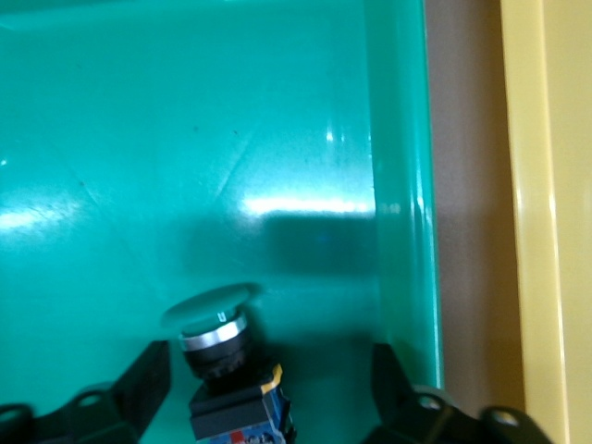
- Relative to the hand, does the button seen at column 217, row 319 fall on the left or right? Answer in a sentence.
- The button seen at column 217, row 319 is positioned to the gripper's left.
